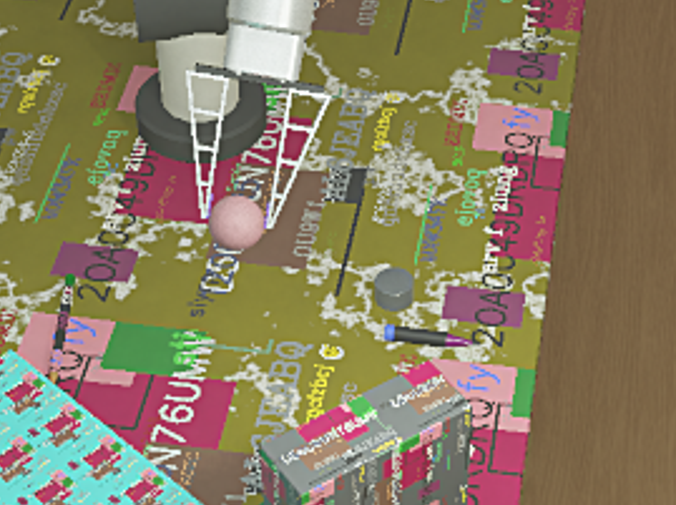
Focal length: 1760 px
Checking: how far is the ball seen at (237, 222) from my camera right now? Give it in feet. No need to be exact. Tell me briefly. It's roughly 4 ft from the lens.
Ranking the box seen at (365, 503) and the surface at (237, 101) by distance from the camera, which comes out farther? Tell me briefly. That's the surface at (237, 101).
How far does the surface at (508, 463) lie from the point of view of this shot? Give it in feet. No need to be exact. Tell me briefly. The depth is 5 ft.
